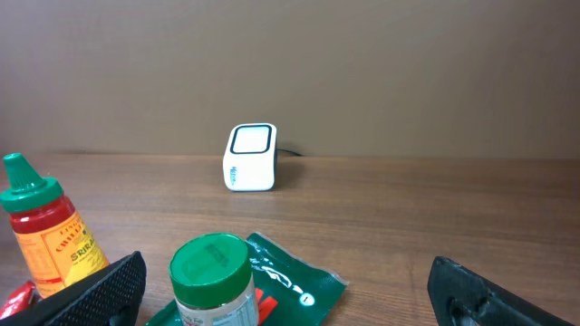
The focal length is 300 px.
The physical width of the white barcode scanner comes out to 9.1 centimetres.
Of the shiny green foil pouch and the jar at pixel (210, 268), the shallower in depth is the jar.
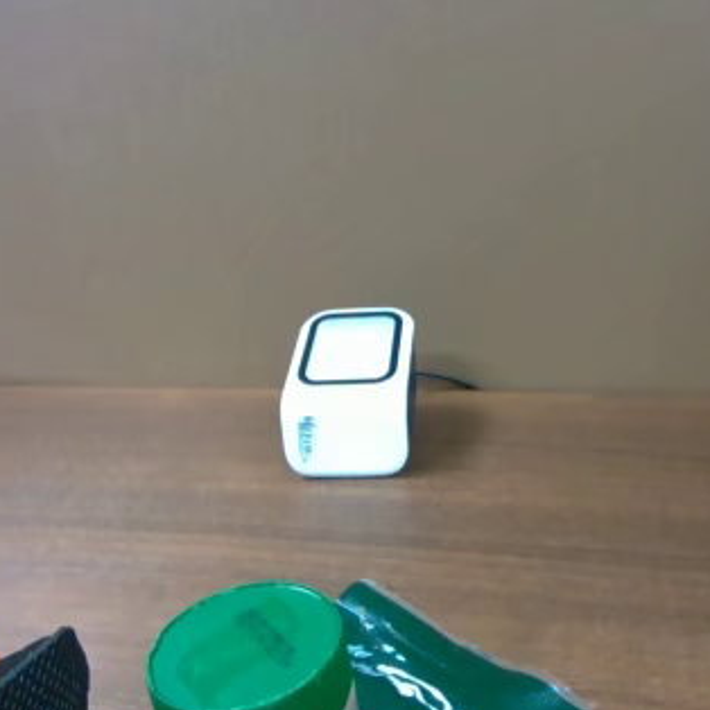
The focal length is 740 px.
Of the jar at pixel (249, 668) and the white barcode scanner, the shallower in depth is the jar.
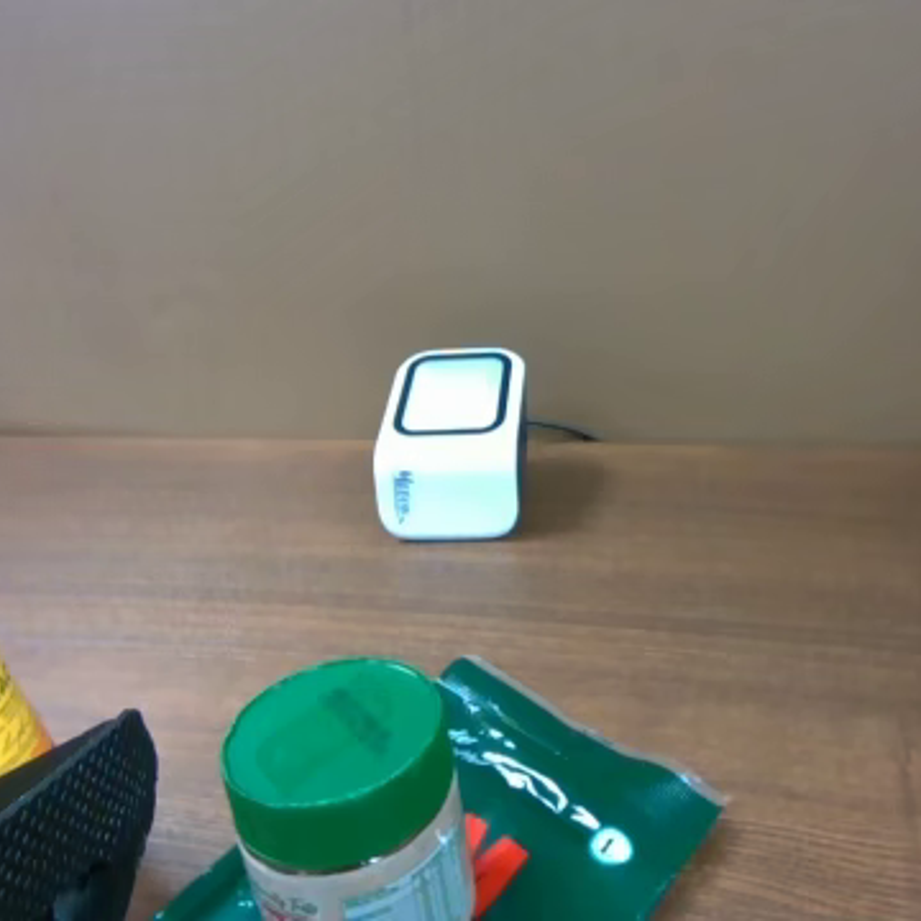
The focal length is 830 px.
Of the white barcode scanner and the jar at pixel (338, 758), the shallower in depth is the jar.
